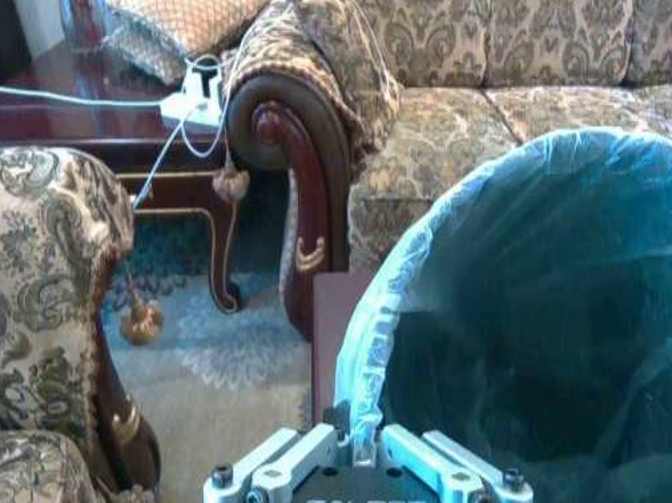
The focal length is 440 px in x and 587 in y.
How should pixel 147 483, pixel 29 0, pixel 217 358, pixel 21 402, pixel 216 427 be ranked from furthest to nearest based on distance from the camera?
pixel 29 0 → pixel 217 358 → pixel 216 427 → pixel 147 483 → pixel 21 402

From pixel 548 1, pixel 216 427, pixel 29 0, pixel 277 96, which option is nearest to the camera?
pixel 277 96

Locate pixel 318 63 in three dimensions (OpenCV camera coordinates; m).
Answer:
(-0.048, -0.373, 1.158)

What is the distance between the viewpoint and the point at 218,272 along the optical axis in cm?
140.0

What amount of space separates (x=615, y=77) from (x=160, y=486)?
183.4cm

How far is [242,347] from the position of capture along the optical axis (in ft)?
4.519

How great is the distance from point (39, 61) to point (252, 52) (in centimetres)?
98.1

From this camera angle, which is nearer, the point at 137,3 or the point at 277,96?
the point at 277,96

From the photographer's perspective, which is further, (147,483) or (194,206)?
(194,206)

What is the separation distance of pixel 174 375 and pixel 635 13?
6.045 ft

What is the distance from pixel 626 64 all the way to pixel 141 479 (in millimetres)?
1871

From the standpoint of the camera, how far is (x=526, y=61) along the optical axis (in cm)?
160.0

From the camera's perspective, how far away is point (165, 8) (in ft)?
4.501

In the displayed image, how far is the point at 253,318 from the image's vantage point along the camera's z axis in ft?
4.797

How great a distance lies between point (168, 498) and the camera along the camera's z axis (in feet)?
3.464

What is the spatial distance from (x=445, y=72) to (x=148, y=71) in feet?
3.405

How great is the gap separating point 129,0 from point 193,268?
711 mm

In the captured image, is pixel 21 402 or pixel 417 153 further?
pixel 417 153

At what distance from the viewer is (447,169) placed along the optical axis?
3.878ft

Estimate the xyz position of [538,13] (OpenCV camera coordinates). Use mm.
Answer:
(717, -633, 1566)

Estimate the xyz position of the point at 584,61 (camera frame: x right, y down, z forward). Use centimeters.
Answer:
(90.7, -51.9, 160.5)

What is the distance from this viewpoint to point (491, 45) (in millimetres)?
1590

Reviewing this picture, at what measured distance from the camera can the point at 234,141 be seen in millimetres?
1130
